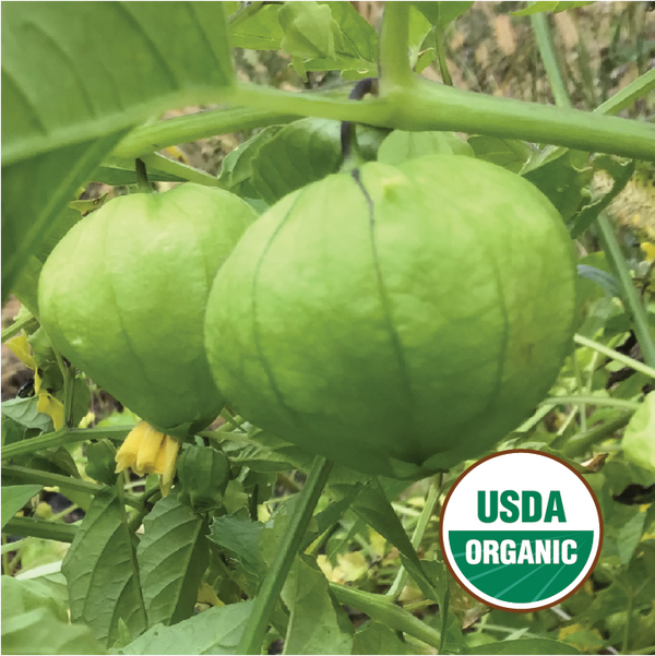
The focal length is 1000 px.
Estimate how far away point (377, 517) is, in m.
0.181
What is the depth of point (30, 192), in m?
0.118
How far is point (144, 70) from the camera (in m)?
0.119
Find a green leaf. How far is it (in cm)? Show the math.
Pixel: (105, 571)
Edge pixels: (99, 492), (109, 644)
Span in the image = √((109 - 99)² + (644 - 492)²) = 152 px
Physical span ≈ 3.2 cm
Distance from the camera = focal length × physical span / span in the image = 1000 × 3.2 / 152 = 21.1 cm
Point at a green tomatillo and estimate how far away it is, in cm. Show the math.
Pixel: (395, 312)
Edge pixels: (212, 365), (572, 263)
Span in the image = √((572 - 212)² + (365 - 263)²) = 374 px
Physical span ≈ 4.6 cm
Distance from the camera = focal length × physical span / span in the image = 1000 × 4.6 / 374 = 12.3 cm
